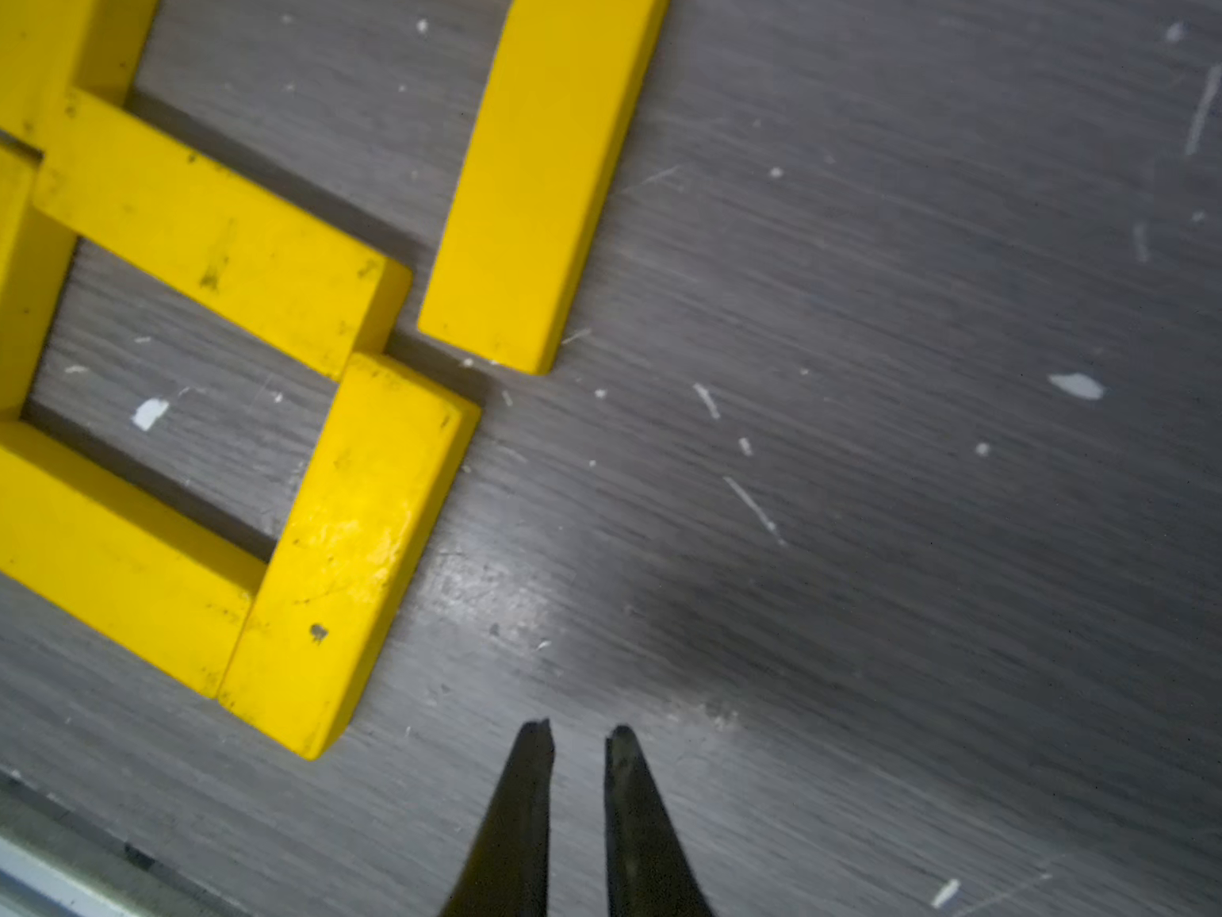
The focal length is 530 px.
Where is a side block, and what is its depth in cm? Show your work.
Position in the image: (269, 267)
Edges: (50, 146), (388, 334)
Apparent size = sqrt((388 - 50)**2 + (334 - 146)**2) = 387 px
True size ~ 9.2 cm
Distance from the camera = focal length * true size / apparent size = 530 * 9.2 / 387 = 12.6 cm
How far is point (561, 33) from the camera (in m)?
0.111
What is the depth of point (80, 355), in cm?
14.9
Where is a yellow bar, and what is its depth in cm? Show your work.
Position in the image: (586, 13)
Edges: (473, 132), (612, 172)
Apparent size = sqrt((612 - 473)**2 + (172 - 132)**2) = 145 px
True size ~ 3.1 cm
Distance from the camera = focal length * true size / apparent size = 530 * 3.1 / 145 = 11.3 cm
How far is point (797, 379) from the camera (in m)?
0.120
